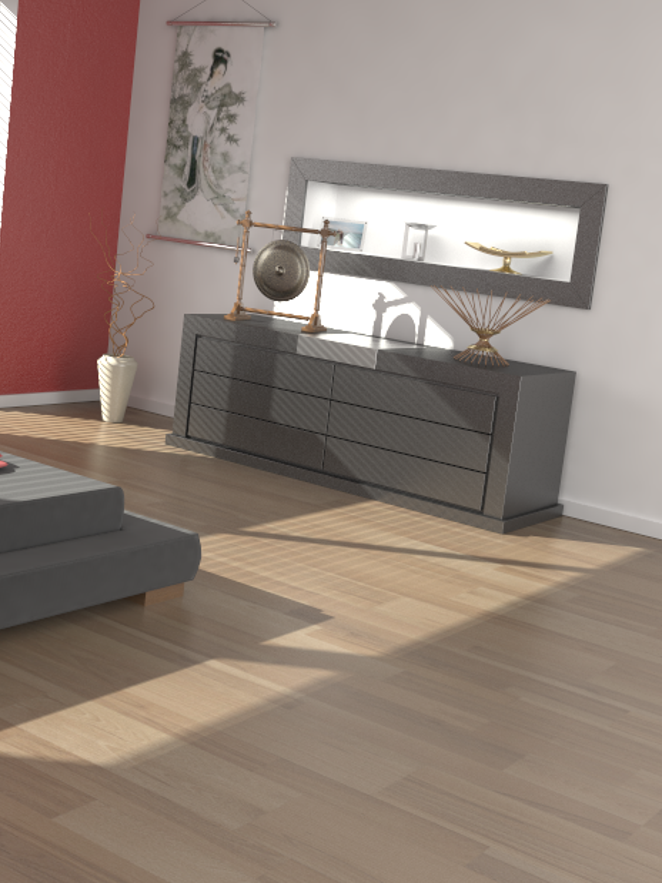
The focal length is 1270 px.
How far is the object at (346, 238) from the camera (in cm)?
600.7
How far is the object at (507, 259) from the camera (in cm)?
552.6
